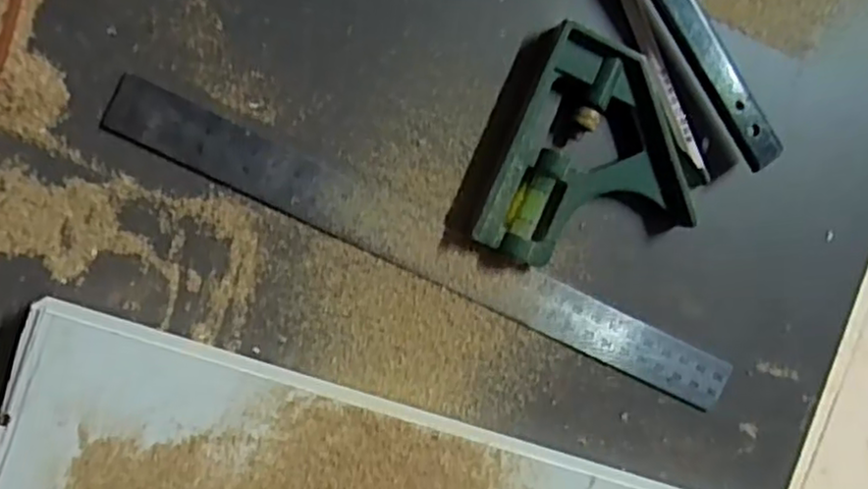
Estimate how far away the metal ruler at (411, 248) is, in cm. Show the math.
Endpoints: (113, 98), (726, 385)
Actual size ≈ 30.4 cm
Size in the image = sqrt((726 - 113)^2 + (385 - 98)^2) = 677 px
Focal length ≈ 700 px
Depth = focal length * actual size / size in the image = 700 * 30.4 / 677 = 31.4 cm
